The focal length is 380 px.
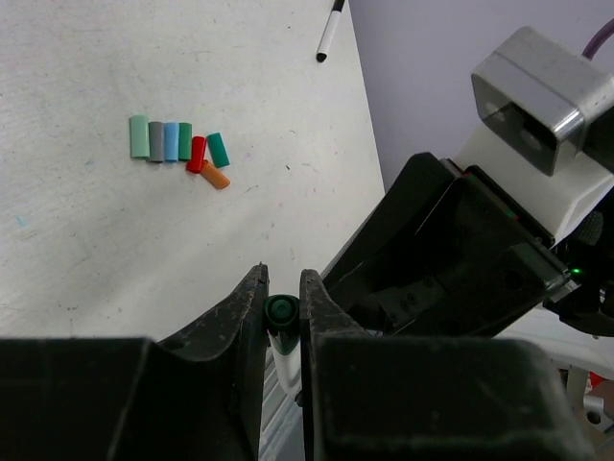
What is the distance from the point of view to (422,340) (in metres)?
0.035

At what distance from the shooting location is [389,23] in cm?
60.1

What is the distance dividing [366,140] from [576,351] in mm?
410

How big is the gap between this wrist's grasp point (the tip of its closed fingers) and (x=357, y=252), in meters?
0.049

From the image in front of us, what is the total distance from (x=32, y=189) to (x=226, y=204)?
0.164m

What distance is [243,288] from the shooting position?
4.65 inches

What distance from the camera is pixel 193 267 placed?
0.326 meters

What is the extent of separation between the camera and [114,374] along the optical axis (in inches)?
1.30

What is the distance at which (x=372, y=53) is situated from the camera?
0.636 m

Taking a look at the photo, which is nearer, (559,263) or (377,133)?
(559,263)

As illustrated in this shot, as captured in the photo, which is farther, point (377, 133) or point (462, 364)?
point (377, 133)

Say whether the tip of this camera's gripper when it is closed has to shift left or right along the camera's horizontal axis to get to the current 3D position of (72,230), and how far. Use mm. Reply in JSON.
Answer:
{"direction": "left", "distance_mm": 142}

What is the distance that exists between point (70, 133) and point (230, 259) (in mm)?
174

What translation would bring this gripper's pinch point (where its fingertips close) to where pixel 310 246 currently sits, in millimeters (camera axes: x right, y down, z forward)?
(19, -1, 338)

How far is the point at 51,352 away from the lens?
3.4 centimetres

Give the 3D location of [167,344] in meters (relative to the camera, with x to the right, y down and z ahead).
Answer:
(-0.026, 0.022, 0.075)

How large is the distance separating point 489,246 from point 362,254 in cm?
5.6

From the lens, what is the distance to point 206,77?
33.7 cm

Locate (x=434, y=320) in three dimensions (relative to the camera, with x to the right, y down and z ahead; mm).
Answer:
(58, 37, 163)

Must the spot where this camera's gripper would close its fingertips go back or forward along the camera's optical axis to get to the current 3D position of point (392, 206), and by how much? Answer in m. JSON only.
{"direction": "forward", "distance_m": 0.028}

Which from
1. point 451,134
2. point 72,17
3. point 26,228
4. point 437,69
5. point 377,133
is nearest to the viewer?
point 26,228

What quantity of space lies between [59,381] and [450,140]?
0.708 meters

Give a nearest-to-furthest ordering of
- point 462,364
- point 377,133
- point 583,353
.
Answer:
point 462,364
point 583,353
point 377,133

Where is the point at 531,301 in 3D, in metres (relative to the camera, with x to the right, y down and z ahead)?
(0.086, 0.025, 0.138)

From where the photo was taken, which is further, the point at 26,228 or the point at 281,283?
the point at 281,283

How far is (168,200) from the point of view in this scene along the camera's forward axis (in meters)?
0.304
